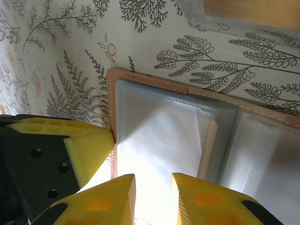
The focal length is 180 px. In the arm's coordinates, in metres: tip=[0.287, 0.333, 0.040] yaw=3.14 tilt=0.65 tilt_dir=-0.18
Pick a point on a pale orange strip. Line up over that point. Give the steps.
Pale orange strip: pixel (209, 145)
Spot straight below the gripper: (173, 163)
Error right in the picture ≈ 0.021 m
Error up in the picture ≈ 0.020 m
Picture right, in the arm's axes = (cos(yaw), sin(yaw)) = (cos(3.14), sin(3.14)) = (-1.000, 0.002)
Picture up, in the arm's axes = (-sin(yaw), cos(yaw)) = (-0.002, -1.000)
Move = error right * picture right + error up * picture up = 0.021 * (-1.000, 0.002) + 0.020 * (-0.002, -1.000) = (-0.021, -0.020) m
Target = tip + move = (0.287, 0.333) + (-0.021, -0.020) = (0.266, 0.313) m
Distance to move = sqrt((-0.021)^2 + (-0.020)^2) = 0.029 m
Already lined up (within 0.02 m)? 0.029 >= 0.02, so no
